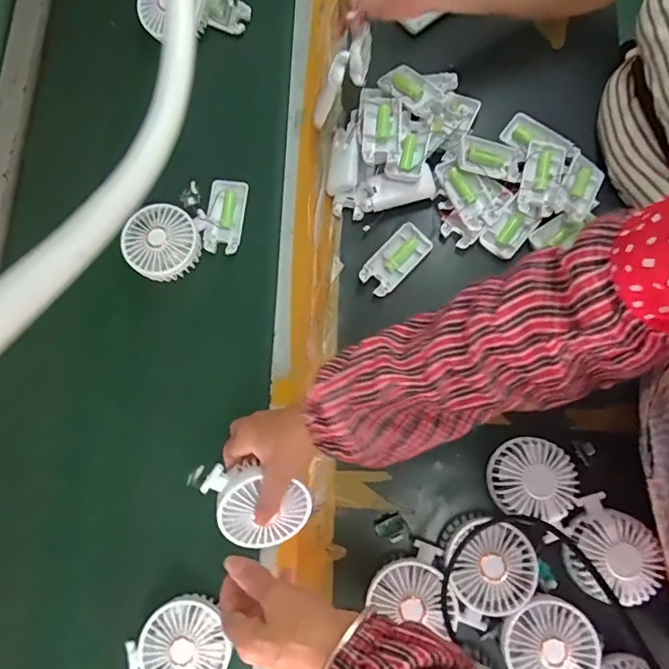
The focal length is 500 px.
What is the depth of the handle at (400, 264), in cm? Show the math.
Edge pixels: (417, 227), (362, 283)
Actual size ~ 9.6 cm
Size in the image = sqrt((417 - 362)**2 + (283 - 227)**2) = 78 px
Distance from the camera = focal length * actual size / size in the image = 500 * 9.6 / 78 = 61.5 cm
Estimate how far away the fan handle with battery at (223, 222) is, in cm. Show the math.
Edge pixels: (225, 180), (214, 254)
Actual size ~ 9.4 cm
Size in the image = sqrt((225 - 214)**2 + (254 - 180)**2) = 75 px
Distance from the camera = focal length * actual size / size in the image = 500 * 9.4 / 75 = 62.7 cm
